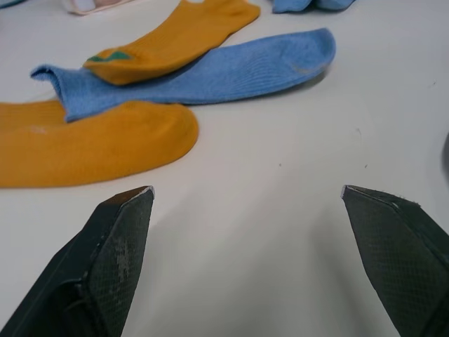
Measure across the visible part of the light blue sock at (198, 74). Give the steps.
Actual size ~ 19.3 cm
Edges: (56, 93), (333, 57)
Size in pixels = sqrt((333 - 56)**2 + (93 - 57)**2) = 279 px
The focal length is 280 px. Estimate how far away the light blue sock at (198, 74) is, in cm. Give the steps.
Depth = focal length * actual size / size in pixels = 280 * 19.3 / 279 = 19.4 cm
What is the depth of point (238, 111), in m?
0.18
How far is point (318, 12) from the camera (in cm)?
28.9
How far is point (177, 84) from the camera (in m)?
0.20
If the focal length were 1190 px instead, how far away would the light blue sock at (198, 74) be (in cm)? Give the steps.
Depth = focal length * actual size / size in pixels = 1190 * 19.3 / 279 = 82.3 cm
